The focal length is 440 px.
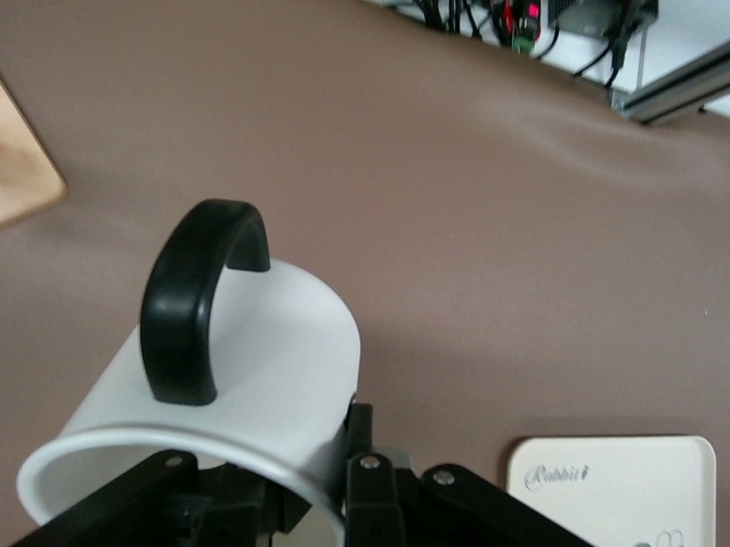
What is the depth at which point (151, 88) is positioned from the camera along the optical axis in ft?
1.377

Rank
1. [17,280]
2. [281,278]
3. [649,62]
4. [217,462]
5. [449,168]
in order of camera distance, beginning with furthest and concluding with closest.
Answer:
[649,62] → [449,168] → [17,280] → [281,278] → [217,462]

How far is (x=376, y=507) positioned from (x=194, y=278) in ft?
0.217

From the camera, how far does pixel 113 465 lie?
150 millimetres

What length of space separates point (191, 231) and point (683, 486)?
696 millimetres

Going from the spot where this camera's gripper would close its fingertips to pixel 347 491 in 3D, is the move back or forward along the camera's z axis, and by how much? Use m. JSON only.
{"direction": "back", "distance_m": 0.056}

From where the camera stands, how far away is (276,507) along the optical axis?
0.101 meters

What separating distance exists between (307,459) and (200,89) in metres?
0.422

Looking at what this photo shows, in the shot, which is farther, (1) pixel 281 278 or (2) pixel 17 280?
(2) pixel 17 280

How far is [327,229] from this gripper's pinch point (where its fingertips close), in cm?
31.9

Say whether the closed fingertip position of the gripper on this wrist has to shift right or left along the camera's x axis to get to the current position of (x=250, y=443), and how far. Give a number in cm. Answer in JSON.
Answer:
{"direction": "left", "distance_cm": 1.9}

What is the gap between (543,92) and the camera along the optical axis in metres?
0.538

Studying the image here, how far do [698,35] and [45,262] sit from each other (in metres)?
0.842

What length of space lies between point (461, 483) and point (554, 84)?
56.2 centimetres

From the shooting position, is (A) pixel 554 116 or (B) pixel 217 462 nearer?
(B) pixel 217 462

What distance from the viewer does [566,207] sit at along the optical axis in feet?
1.773

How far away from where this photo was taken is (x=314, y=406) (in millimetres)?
129

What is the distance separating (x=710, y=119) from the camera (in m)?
0.606

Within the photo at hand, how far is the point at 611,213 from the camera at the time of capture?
55.8 cm

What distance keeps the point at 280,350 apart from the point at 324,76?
16.02 inches

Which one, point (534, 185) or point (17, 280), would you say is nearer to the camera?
point (17, 280)

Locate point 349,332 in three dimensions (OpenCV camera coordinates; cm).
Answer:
(-0.7, 2.0, 16.5)

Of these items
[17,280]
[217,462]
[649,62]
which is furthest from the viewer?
[649,62]

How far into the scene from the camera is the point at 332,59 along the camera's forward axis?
0.469 m

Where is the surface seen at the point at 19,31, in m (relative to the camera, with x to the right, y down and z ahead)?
(-0.311, -0.220, 0.393)

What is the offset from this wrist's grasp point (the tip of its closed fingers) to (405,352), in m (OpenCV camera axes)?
(0.050, 0.018, 0.312)

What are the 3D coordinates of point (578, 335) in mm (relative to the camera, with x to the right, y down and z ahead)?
(257, 70, 537)
